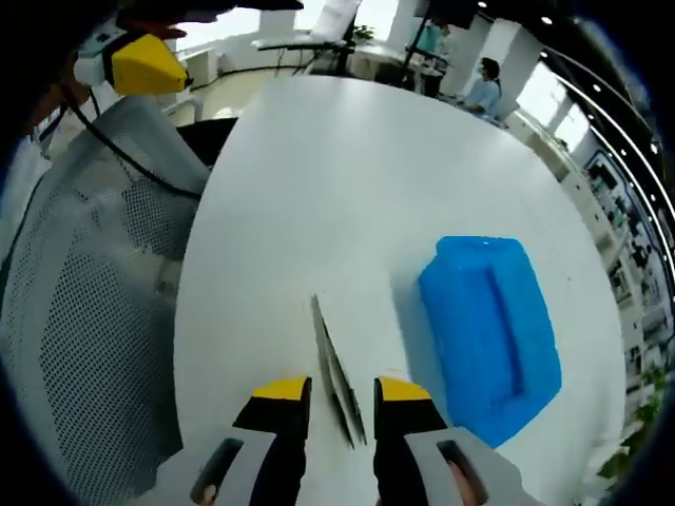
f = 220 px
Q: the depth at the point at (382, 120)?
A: Roughly 338 mm
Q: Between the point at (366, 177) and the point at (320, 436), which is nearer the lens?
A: The point at (320, 436)
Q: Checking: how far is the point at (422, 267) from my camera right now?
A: Roughly 203 mm
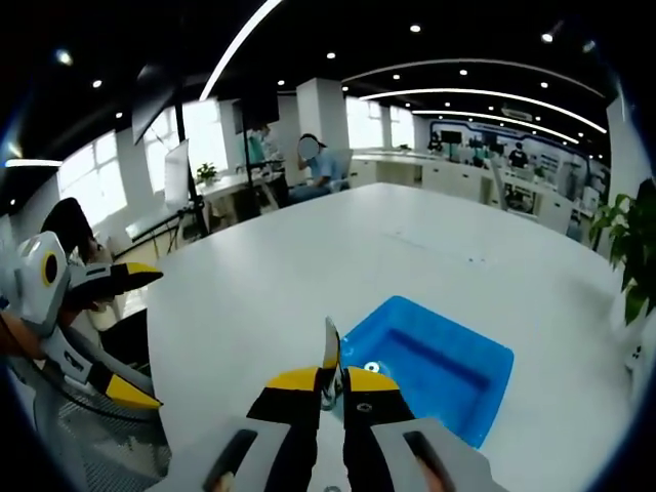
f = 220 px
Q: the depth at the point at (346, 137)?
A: Roughly 3823 mm
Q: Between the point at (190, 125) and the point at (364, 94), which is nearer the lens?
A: The point at (190, 125)
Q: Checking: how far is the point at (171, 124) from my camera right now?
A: Roughly 2693 mm
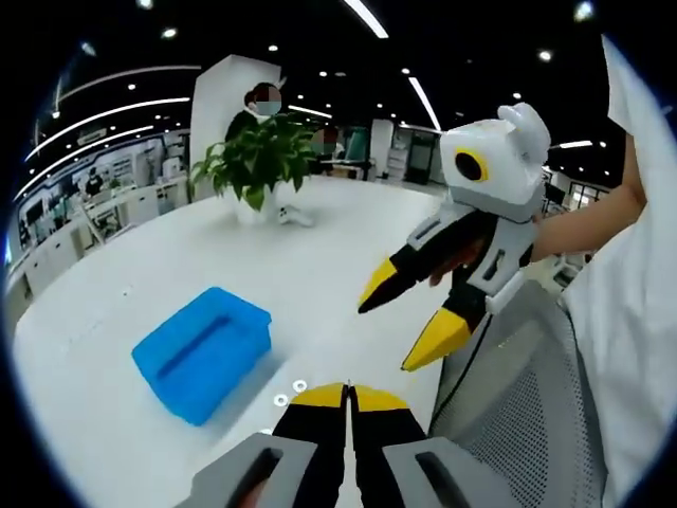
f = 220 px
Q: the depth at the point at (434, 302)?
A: Roughly 393 mm
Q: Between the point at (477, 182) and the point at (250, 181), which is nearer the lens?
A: The point at (477, 182)
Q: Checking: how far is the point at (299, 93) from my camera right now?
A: Roughly 3806 mm
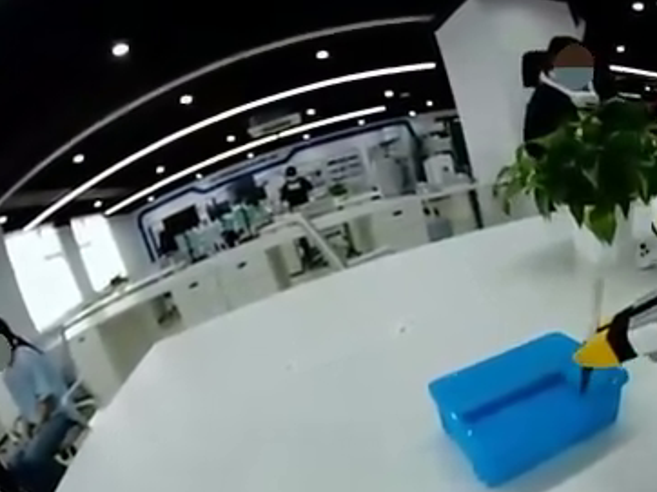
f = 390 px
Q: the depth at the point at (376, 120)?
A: Roughly 5176 mm
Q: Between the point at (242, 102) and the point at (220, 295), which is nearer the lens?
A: The point at (220, 295)
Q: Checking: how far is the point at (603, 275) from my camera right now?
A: Roughly 582 mm
